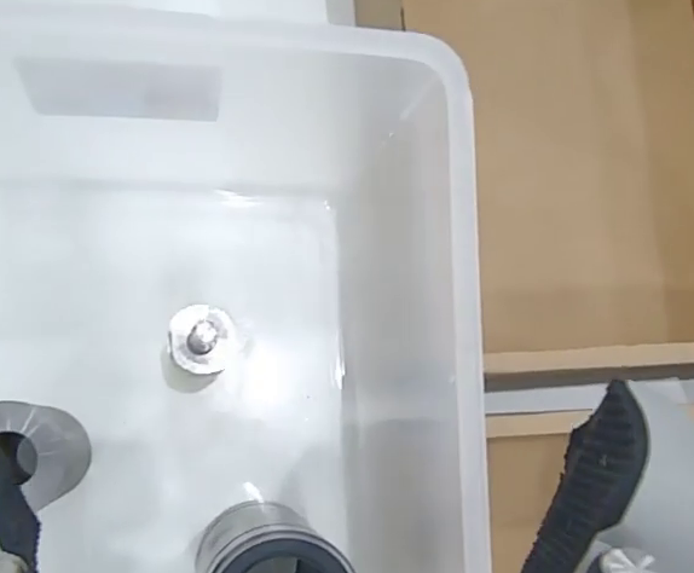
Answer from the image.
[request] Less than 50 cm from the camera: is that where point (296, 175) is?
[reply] yes
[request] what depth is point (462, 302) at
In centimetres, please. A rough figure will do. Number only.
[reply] 17
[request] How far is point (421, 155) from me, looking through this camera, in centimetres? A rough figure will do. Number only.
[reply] 20
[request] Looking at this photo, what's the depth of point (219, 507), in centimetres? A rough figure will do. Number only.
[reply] 23
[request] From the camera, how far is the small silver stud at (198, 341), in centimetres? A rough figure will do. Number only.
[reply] 20
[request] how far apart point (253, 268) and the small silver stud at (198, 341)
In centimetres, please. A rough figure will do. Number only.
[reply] 6
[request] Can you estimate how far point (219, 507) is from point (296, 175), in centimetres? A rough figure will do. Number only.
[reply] 14
